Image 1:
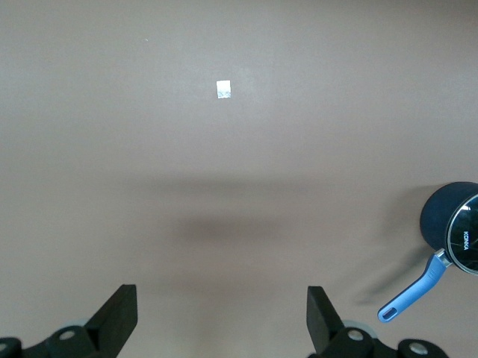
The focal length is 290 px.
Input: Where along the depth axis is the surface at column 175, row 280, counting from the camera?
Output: 0.620 metres.
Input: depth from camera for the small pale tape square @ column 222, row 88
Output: 0.540 metres.
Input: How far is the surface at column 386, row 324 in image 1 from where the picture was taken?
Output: 0.655 metres.
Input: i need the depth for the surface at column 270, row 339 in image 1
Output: 0.658 metres.
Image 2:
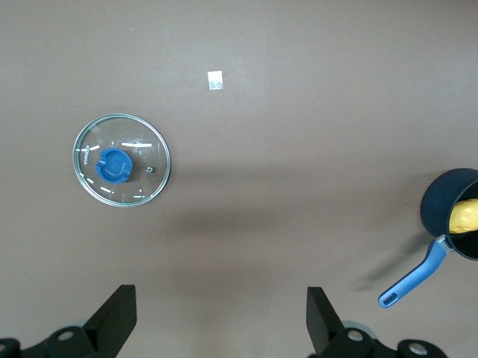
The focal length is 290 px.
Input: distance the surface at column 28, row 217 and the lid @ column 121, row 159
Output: 0.231 metres.
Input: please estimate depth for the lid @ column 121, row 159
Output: 0.506 metres.
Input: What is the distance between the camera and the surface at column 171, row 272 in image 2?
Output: 0.600 metres.
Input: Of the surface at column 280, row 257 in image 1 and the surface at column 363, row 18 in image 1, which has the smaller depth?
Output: The surface at column 363, row 18 in image 1.
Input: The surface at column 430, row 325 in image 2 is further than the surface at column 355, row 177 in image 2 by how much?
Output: 0.101 metres.
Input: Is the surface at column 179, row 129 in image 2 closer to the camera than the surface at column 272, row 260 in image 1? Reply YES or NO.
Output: YES.
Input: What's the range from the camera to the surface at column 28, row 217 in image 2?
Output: 0.553 metres.
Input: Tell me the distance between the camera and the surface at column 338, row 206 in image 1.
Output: 0.593 metres.
